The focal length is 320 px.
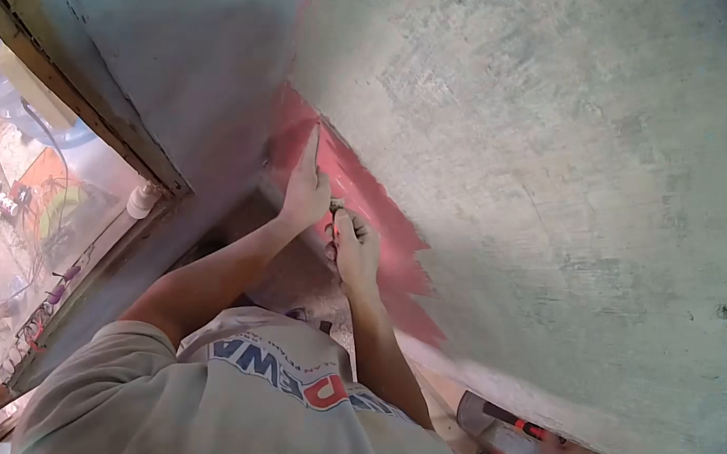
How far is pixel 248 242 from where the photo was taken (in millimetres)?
414

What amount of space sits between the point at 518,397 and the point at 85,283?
1138mm

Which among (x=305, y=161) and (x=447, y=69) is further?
(x=305, y=161)

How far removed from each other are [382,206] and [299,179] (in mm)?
193

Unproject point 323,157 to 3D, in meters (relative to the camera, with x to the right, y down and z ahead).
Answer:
(-0.079, -0.145, 0.650)

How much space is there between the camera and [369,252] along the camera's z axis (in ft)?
1.553

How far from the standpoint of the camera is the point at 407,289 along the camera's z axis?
808 mm

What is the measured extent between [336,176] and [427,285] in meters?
0.308

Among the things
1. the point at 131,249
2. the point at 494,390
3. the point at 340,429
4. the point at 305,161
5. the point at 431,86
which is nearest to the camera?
the point at 340,429

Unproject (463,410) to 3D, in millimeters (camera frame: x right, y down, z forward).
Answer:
(586, 984, 1502)

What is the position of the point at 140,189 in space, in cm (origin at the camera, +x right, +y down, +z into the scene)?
(-45.2, -8.6, 54.2)

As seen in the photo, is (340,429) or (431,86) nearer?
(340,429)

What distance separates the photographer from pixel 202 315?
14.63 inches

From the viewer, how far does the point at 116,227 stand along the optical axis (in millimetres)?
575

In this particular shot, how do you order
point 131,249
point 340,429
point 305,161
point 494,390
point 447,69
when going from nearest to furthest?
1. point 340,429
2. point 447,69
3. point 305,161
4. point 131,249
5. point 494,390

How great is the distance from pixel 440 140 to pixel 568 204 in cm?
16.9

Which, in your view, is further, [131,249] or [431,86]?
[131,249]

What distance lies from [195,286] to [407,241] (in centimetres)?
41.3

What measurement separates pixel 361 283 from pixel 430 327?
0.517 metres

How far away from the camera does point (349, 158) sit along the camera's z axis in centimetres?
57.3

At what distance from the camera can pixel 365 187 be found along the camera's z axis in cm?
60.8

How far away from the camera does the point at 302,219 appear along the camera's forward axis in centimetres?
46.3

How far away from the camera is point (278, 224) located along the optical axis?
45.1 centimetres
